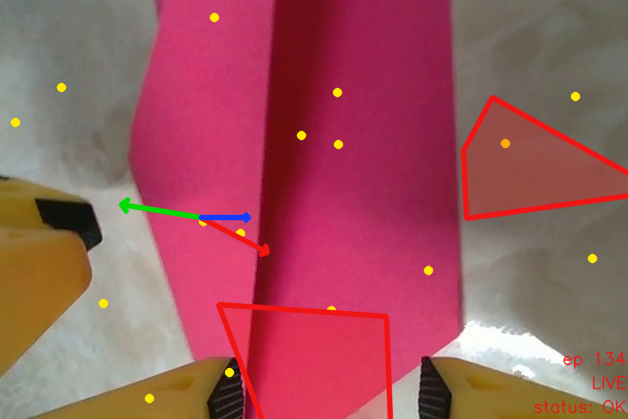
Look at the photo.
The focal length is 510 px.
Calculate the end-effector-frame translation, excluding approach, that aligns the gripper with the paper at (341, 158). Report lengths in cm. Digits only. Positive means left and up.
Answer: [-0.3, 2.6]
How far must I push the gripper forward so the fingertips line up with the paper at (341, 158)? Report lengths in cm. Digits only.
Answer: 4.4
